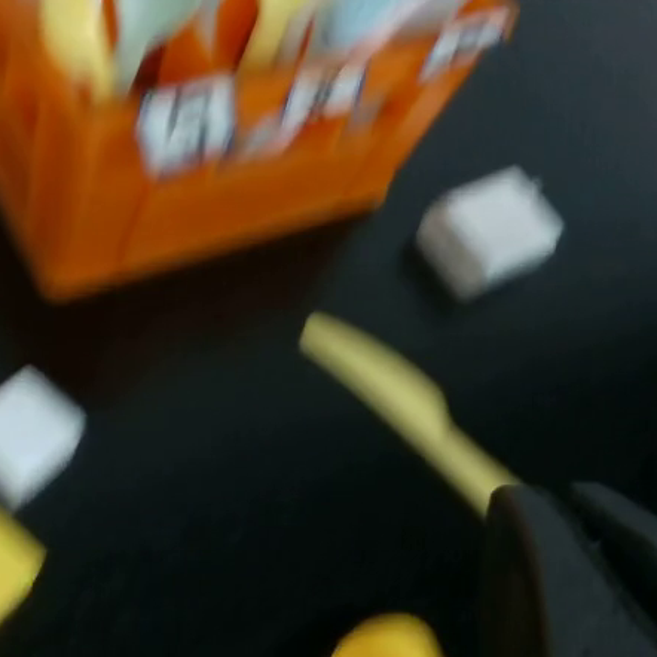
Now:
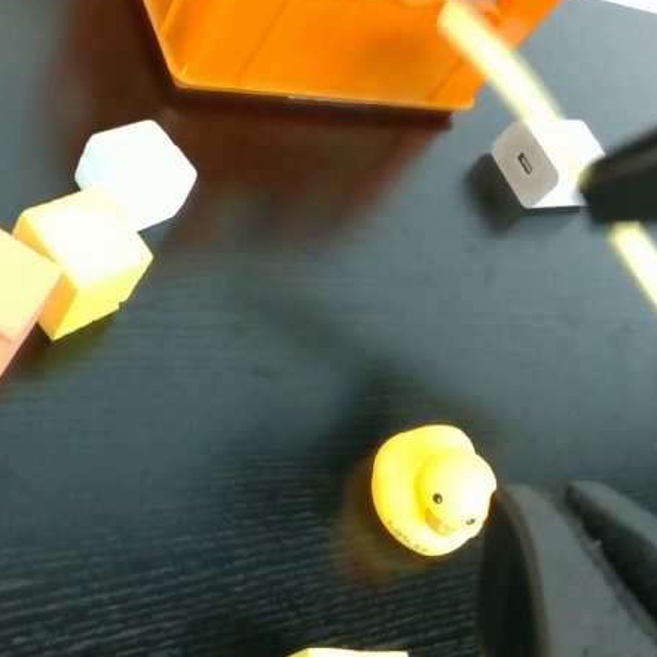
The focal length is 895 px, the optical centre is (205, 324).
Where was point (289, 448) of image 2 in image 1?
out of view
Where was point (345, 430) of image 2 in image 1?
[294, 635]
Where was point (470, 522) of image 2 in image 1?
out of view
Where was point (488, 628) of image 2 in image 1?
on the gripper
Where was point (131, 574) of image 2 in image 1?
out of view
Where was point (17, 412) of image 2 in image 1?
out of view
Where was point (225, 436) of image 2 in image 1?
out of view
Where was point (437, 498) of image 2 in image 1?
out of view
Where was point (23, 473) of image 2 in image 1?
out of view
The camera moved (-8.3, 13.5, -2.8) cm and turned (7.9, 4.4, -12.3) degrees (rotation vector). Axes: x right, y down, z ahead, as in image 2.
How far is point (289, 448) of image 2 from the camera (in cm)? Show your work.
Same point in image 1: out of view, so can't triangulate
Depth by eye ~ 36.0 cm
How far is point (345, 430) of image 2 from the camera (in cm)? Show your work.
Same point in image 1: (294, 635)
Lens distortion: small
With the camera's turn undone = (294, 635) rotated by (-7.9, -4.4, 12.3) degrees = (143, 785)
Parallax in y = 785 - 430 = 355 px
Pixels from centre = 785 - 324 = 461 px
Depth = (focal length * move down - pixels from centre * move ahead) / parallax = (895 * 13.5 - 461 * (-2.8)) / 355 = (12082.5 - (-1290.8)) / 355 = 13373.3 / 355 = 37.7 cm
